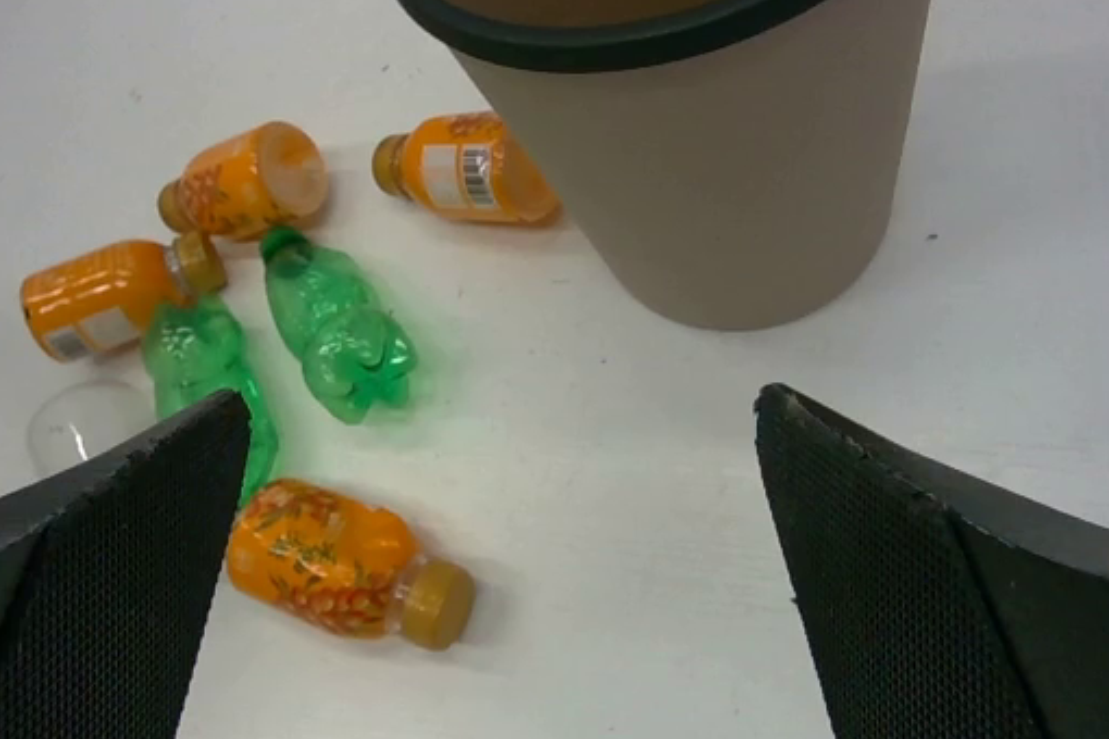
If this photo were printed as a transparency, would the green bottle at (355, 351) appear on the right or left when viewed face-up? left
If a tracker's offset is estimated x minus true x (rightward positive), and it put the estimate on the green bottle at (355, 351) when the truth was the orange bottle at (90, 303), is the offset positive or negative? positive
